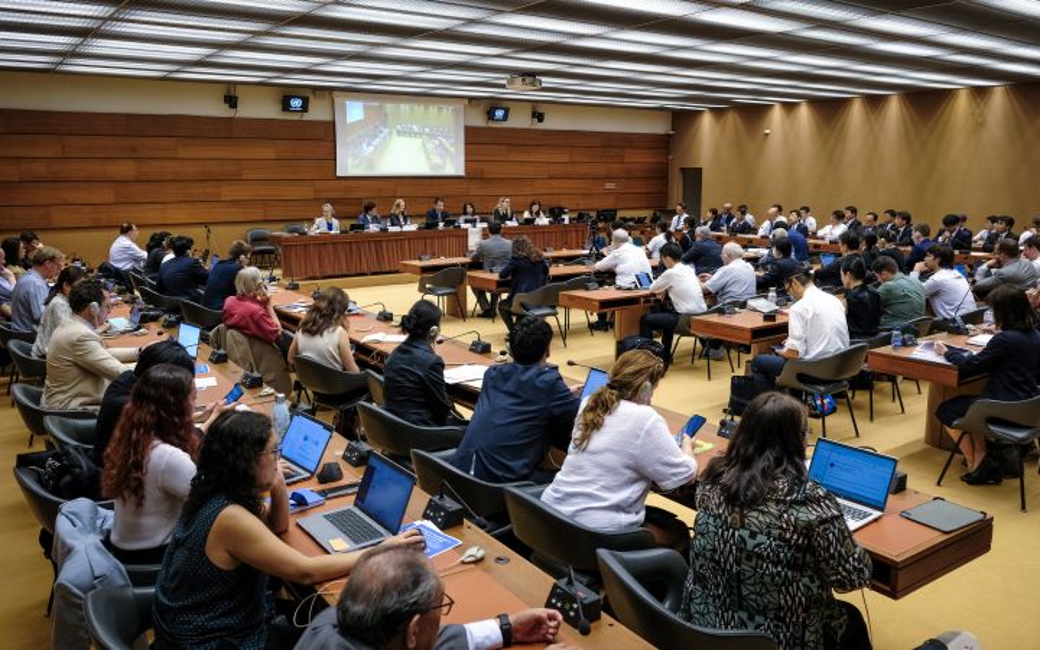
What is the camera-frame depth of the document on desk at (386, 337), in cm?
614.1
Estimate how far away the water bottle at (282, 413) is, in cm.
391.6
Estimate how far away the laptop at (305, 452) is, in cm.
346.9
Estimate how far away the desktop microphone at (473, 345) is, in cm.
559.0
